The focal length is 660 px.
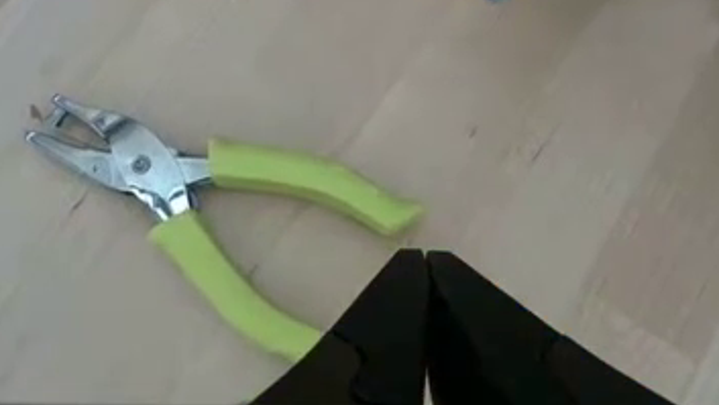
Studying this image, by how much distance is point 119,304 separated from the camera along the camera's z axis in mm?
223

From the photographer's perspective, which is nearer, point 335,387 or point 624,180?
point 335,387

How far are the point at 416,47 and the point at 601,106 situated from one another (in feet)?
0.240

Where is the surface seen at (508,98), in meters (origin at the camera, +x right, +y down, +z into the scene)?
(0.055, -0.039, 0.245)

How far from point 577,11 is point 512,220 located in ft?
0.293

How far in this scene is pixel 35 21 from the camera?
0.243m

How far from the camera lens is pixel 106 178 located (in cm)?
22.0

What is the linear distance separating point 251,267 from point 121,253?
0.045 metres

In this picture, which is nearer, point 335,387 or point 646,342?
point 335,387

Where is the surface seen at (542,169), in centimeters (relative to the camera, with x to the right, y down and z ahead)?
(6.6, -1.2, 23.9)

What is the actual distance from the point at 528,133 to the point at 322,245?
86 millimetres

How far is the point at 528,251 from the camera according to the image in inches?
9.16

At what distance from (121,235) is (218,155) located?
0.045 meters

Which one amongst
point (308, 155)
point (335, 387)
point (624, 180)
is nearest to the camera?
point (335, 387)

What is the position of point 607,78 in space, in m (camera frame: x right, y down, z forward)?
(0.095, -0.047, 0.248)

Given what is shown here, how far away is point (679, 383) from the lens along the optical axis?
22.5cm

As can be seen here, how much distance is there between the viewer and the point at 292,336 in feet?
0.673

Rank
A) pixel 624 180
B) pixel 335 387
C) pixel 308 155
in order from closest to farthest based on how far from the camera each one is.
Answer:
pixel 335 387 → pixel 308 155 → pixel 624 180

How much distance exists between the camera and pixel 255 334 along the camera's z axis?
0.207 metres

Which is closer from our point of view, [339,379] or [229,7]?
[339,379]

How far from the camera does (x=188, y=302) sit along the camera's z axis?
0.735 ft

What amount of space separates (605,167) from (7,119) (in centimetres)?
21.8

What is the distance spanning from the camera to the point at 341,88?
0.797 feet
